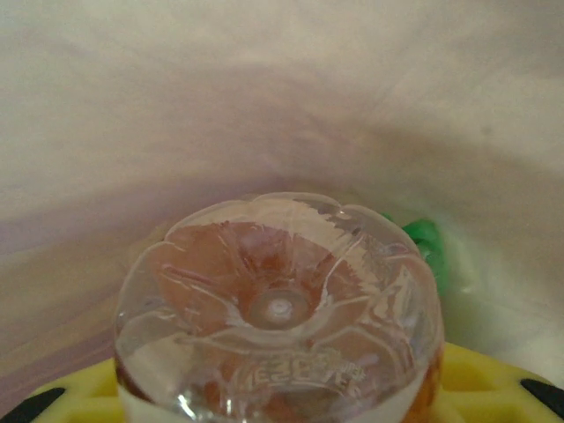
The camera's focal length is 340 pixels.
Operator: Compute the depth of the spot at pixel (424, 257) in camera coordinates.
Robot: 7.6 inches
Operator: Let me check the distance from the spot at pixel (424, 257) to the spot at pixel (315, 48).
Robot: 5.9 inches
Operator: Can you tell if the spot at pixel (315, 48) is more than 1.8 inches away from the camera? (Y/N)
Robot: Y
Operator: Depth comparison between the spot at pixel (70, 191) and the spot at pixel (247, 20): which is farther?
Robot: the spot at pixel (70, 191)
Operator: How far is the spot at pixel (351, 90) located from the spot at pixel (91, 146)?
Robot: 3.2 inches
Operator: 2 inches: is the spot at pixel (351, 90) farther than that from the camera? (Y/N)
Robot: Y
